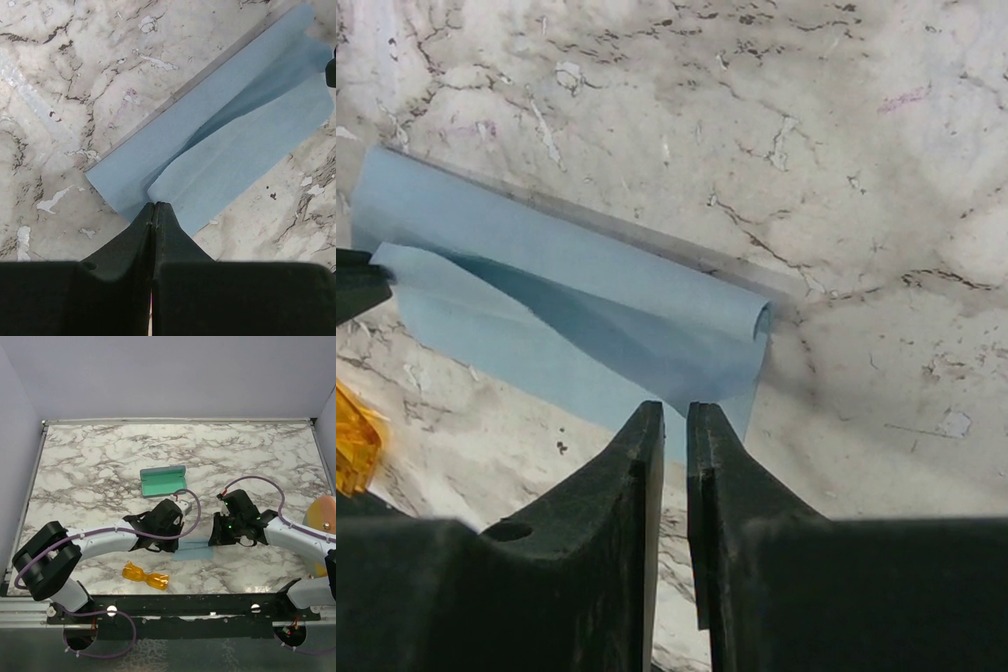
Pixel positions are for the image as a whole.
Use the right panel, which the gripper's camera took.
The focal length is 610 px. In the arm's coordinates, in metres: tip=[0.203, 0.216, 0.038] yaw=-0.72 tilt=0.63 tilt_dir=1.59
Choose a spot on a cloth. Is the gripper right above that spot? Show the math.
Cloth: at (570, 322)
Spot straight below the gripper: (714, 376)
Gap right in the picture: about -0.044 m
Gap up in the picture: about 0.009 m
Picture right, in the arm's axes = (cos(yaw), sin(yaw)) = (cos(-0.72), sin(-0.72)) = (0.752, -0.659)
Picture up, in the arm's axes = (-sin(yaw), cos(yaw)) = (0.659, 0.752)
Move = gap right * picture right + gap up * picture up = -0.044 * (0.752, -0.659) + 0.009 * (0.659, 0.752) = (-0.027, 0.036) m
New position = tip + move = (0.203, 0.216) + (-0.027, 0.036) = (0.176, 0.252) m
Distance to move = sqrt((-0.027)^2 + 0.036^2) = 0.045 m
Lined up (within 0.02 m)? 0.045 >= 0.02, so no
